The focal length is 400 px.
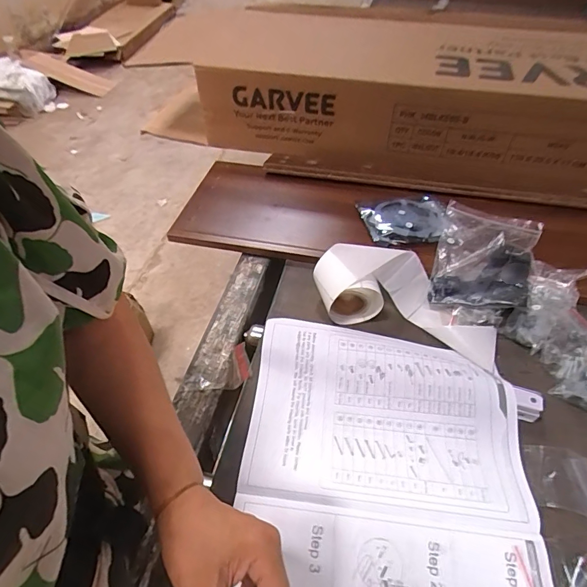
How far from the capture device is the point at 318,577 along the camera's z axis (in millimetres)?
345

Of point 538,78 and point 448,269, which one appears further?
point 538,78

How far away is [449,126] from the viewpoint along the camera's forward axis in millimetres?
752

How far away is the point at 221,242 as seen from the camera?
0.633 m

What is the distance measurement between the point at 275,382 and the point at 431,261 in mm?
312

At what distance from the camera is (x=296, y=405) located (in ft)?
1.492

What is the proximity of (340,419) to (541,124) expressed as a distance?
0.672 metres

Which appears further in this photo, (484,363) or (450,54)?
(450,54)

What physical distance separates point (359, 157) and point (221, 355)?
53.4 centimetres

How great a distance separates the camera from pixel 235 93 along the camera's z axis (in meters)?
0.755

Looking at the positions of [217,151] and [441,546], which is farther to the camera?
[217,151]

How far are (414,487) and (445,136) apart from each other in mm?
643

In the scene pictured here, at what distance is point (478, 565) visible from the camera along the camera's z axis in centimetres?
35.2

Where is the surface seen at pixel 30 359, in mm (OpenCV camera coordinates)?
(-124, 31, 189)

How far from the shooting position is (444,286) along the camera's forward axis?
55.2 centimetres

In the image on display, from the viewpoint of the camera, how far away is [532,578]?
1.138 ft

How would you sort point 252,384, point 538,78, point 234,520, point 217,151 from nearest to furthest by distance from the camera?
point 234,520 < point 252,384 < point 538,78 < point 217,151

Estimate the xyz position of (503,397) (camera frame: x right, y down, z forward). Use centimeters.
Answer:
(23.5, 11.7, 44.8)

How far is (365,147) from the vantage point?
81.2cm

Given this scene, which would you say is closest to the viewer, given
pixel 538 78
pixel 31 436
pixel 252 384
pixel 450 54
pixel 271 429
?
pixel 31 436

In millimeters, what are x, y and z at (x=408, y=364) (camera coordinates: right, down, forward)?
(133, 82, 466)

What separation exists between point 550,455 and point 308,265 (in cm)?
37.8

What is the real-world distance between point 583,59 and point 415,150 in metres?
0.401
